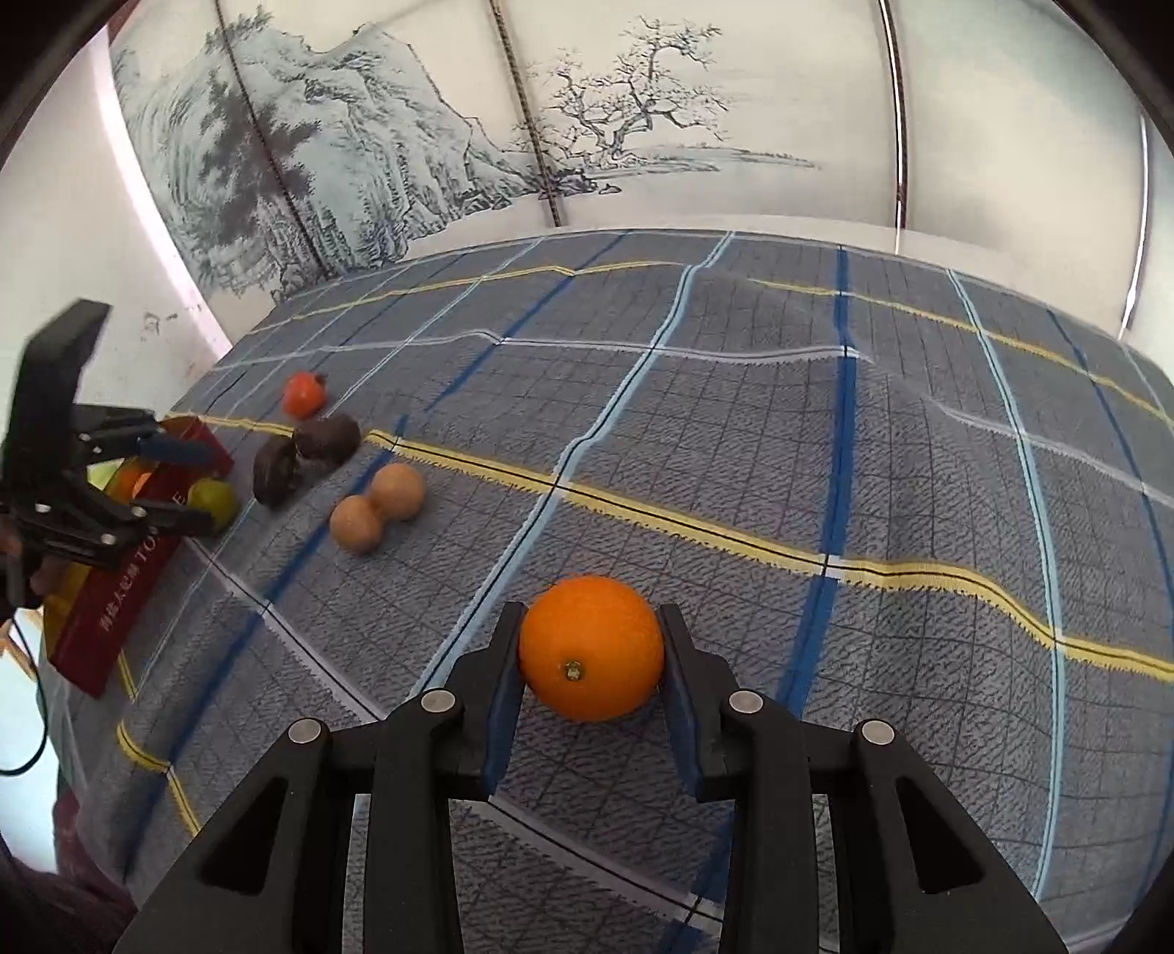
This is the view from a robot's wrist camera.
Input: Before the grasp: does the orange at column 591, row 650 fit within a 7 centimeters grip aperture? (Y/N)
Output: Y.
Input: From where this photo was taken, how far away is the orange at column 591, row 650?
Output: It's 9.0 centimeters away.
